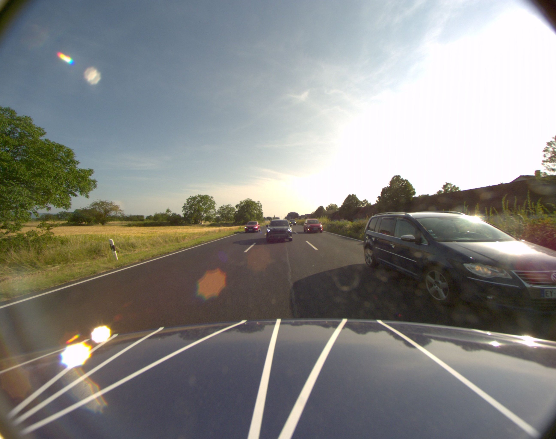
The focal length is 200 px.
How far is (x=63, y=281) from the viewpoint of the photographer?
18.6ft

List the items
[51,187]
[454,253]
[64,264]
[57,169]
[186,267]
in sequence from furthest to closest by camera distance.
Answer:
[57,169], [51,187], [64,264], [186,267], [454,253]

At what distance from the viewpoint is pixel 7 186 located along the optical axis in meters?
12.1

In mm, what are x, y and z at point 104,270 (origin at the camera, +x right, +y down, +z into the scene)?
(-6054, 1702, 6753)

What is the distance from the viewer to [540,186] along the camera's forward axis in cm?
2105

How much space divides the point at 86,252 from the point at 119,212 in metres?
68.9

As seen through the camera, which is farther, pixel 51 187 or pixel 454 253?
pixel 51 187

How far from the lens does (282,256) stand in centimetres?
886

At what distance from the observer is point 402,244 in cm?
493

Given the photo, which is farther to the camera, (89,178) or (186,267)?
(89,178)

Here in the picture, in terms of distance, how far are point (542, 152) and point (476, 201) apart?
11.1 meters

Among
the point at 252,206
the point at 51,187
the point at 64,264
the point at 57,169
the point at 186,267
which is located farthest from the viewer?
the point at 252,206

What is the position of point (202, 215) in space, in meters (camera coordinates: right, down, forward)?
(-25.09, -2.01, 63.82)

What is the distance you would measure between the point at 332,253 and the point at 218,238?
12196 mm

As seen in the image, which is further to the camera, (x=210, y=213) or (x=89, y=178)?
(x=210, y=213)

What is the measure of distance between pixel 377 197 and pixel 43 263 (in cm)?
4958

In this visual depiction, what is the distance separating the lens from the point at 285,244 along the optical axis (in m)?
13.3

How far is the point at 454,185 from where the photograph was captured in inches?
1717

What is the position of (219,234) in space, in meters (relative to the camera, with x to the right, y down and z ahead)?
(-7.21, 1.57, 23.78)

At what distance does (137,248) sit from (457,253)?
16.3 m

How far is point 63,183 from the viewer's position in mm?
15556

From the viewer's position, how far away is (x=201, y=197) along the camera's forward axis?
62.4 metres

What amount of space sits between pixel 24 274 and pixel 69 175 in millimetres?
14077
